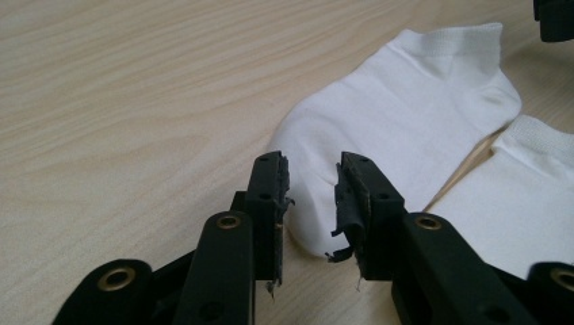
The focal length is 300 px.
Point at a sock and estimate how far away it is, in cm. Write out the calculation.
Position in the image: (409, 111)
Edge pixels: (355, 71), (438, 190)
Span in pixels = √((438 - 355)² + (190 - 71)²) = 145 px
True span ≈ 8.3 cm
Distance = focal length × true span / span in pixels = 300 × 8.3 / 145 = 17.2 cm
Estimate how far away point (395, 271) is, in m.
0.07
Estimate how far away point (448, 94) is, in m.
0.18
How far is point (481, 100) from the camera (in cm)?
18.1
